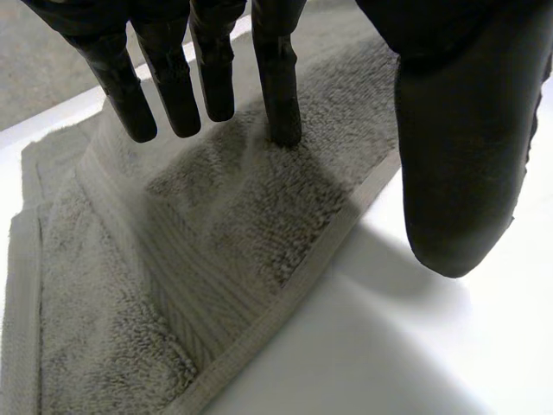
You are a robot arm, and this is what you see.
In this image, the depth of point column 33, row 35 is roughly 54 cm.
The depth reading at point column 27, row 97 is 57 cm.
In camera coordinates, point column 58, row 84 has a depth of 58 cm.
